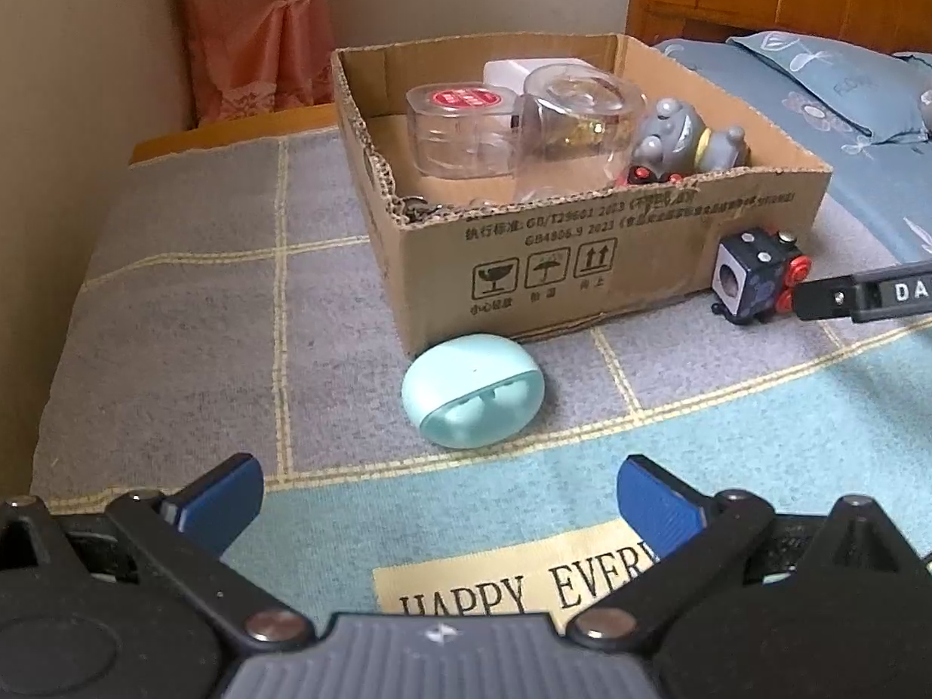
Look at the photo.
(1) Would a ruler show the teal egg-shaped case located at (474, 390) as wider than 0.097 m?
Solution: No.
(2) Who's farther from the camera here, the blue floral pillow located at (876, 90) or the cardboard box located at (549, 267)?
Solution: The blue floral pillow.
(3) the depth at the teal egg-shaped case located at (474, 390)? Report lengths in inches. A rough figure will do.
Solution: 9 in.
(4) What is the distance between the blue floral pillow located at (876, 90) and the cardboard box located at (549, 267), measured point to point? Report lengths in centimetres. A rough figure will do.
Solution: 105 cm.
